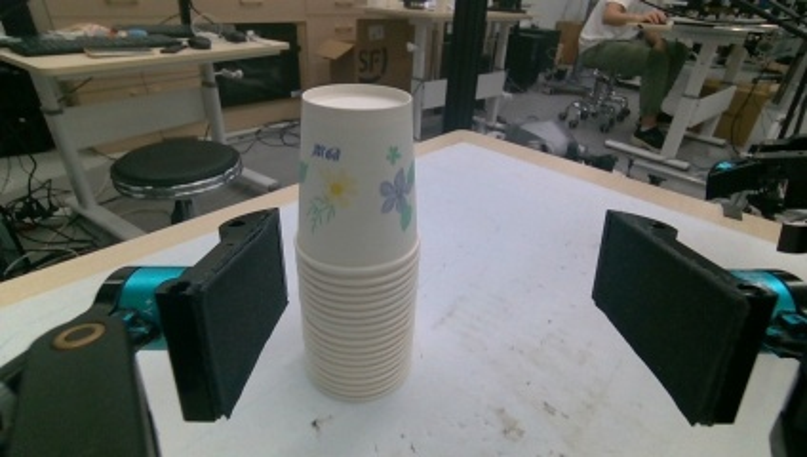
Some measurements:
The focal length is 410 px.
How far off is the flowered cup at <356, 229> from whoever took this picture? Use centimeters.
20.1 cm
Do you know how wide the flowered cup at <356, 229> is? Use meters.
0.056 m
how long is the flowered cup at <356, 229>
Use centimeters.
9.3 cm
